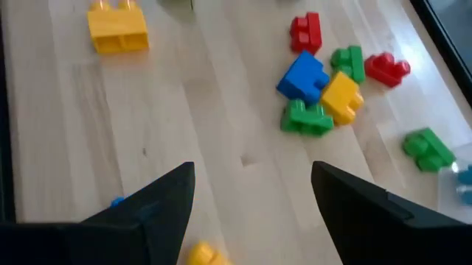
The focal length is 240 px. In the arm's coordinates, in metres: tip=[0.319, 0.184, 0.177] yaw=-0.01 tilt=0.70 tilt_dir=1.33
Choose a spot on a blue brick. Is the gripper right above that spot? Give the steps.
Blue brick: at (304, 81)
Going straight down, the gripper lands at: (214, 196)
Offset right in the image ≈ 0.118 m
Offset up in the image ≈ 0.154 m
Image right, in the arm's axes = (cos(yaw), sin(yaw)) = (cos(-0.01), sin(-0.01)) = (1.000, -0.010)
Image up, in the arm's axes = (-sin(yaw), cos(yaw)) = (0.010, 1.000)
Move = offset right × image right + offset up × image up = 0.118 × (1.000, -0.010) + 0.154 × (0.010, 1.000) = (0.120, 0.153) m
Goal = tip + move = (0.319, 0.184) + (0.120, 0.153) = (0.439, 0.337) m
Distance to move = √(0.120² + 0.153²) = 0.194 m
Lined up (within 0.02 m)? 0.194 ≥ 0.02, so no
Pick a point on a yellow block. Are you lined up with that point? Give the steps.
Yellow block: at (341, 100)
Going straight down, the gripper lands at: (214, 196)
Offset right in the image ≈ 0.176 m
Offset up in the image ≈ 0.132 m
Image right, in the arm's axes = (cos(yaw), sin(yaw)) = (cos(-0.01), sin(-0.01)) = (1.000, -0.010)
Image up, in the arm's axes = (-sin(yaw), cos(yaw)) = (0.010, 1.000)
Move = offset right × image right + offset up × image up = 0.176 × (1.000, -0.010) + 0.132 × (0.010, 1.000) = (0.177, 0.130) m
Goal = tip + move = (0.319, 0.184) + (0.177, 0.130) = (0.496, 0.314) m
Distance to move = √(0.177² + 0.130²) = 0.220 m
Lined up (within 0.02 m)? 0.220 ≥ 0.02, so no
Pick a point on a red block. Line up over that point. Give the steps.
Red block: at (305, 29)
Going straight down, the gripper lands at: (214, 196)
Offset right in the image ≈ 0.135 m
Offset up in the image ≈ 0.254 m
Image right, in the arm's axes = (cos(yaw), sin(yaw)) = (cos(-0.01), sin(-0.01)) = (1.000, -0.010)
Image up, in the arm's axes = (-sin(yaw), cos(yaw)) = (0.010, 1.000)
Move = offset right × image right + offset up × image up = 0.135 × (1.000, -0.010) + 0.254 × (0.010, 1.000) = (0.138, 0.253) m
Goal = tip + move = (0.319, 0.184) + (0.138, 0.253) = (0.457, 0.437) m
Distance to move = √(0.138² + 0.253²) = 0.288 m
Lined up already (within 0.02 m)? 0.288 ≥ 0.02, so no
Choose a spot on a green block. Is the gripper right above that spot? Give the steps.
Green block: at (423, 146)
Going straight down, the gripper lands at: (214, 196)
Offset right in the image ≈ 0.315 m
Offset up in the image ≈ 0.074 m
Image right, in the arm's axes = (cos(yaw), sin(yaw)) = (cos(-0.01), sin(-0.01)) = (1.000, -0.010)
Image up, in the arm's axes = (-sin(yaw), cos(yaw)) = (0.010, 1.000)
Move = offset right × image right + offset up × image up = 0.315 × (1.000, -0.010) + 0.074 × (0.010, 1.000) = (0.316, 0.071) m
Goal = tip + move = (0.319, 0.184) + (0.316, 0.071) = (0.635, 0.255) m
Distance to move = √(0.316² + 0.071²) = 0.324 m
Lined up (within 0.02 m)? 0.324 ≥ 0.02, so no
